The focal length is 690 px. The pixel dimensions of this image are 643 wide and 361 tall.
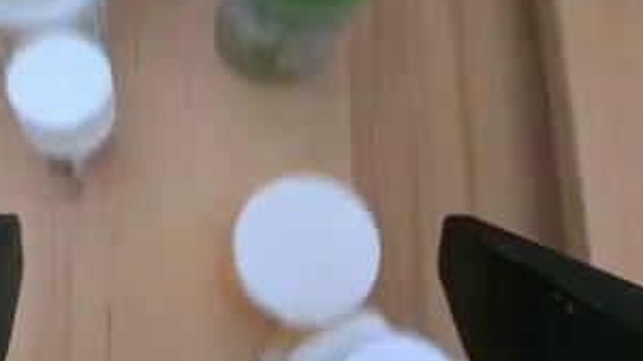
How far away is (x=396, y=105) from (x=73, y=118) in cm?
15.0

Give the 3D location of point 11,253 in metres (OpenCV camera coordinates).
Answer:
(-0.044, 0.011, 0.094)

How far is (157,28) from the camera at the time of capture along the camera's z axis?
11.21 inches

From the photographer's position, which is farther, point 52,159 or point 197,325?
point 197,325

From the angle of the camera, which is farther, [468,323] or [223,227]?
[223,227]

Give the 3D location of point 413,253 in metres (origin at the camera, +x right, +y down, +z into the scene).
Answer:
(0.035, 0.028, 0.295)

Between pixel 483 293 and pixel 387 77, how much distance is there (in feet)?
0.704

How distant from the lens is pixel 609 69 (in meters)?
0.282

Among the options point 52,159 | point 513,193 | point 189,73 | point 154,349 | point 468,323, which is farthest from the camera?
point 513,193

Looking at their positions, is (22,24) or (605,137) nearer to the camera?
(22,24)

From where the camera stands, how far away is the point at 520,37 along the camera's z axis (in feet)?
1.082

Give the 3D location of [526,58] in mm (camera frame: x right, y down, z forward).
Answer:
(88, -55, 328)

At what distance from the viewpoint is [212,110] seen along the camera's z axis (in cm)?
28.4

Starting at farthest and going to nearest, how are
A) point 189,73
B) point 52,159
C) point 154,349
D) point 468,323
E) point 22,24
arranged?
point 189,73
point 154,349
point 52,159
point 22,24
point 468,323

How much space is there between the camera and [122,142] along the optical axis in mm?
271

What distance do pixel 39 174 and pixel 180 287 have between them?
7.1cm

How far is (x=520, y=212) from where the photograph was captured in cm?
31.1

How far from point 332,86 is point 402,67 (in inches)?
1.31

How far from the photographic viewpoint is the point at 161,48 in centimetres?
28.4

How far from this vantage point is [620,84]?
282 millimetres

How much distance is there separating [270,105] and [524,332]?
0.208m

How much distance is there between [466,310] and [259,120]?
7.57 inches

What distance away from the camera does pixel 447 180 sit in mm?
306
